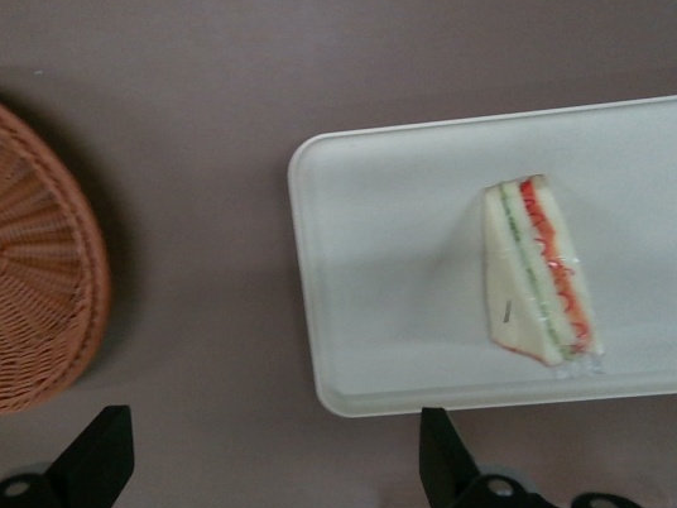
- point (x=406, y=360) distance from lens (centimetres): 45
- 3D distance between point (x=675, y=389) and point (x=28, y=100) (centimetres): 62
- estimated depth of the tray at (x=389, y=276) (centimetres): 43
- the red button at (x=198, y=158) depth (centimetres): red button not visible
